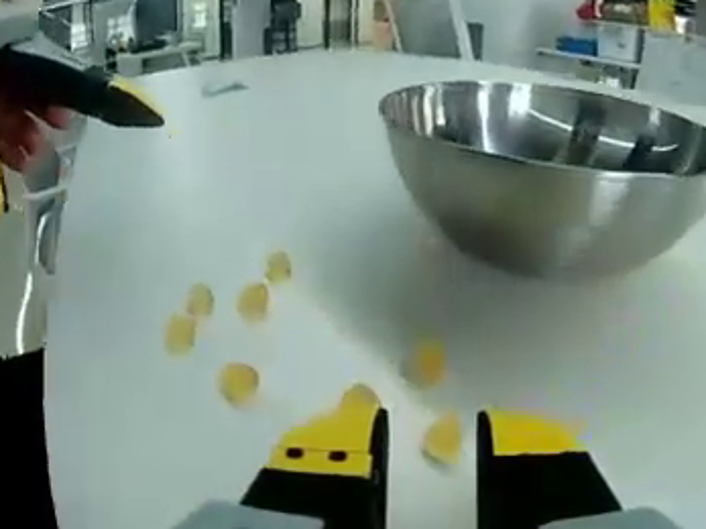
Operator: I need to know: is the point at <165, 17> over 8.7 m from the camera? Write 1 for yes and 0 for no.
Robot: 0
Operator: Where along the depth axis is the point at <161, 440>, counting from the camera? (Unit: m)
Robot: ~0.147 m.
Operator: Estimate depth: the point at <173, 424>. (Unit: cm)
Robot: ~15.4 cm.
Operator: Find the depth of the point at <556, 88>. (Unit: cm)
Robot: ~26.3 cm.
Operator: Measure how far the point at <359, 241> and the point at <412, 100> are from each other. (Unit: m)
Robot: ~0.094 m.
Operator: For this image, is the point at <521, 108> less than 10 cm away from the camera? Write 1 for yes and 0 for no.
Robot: 0
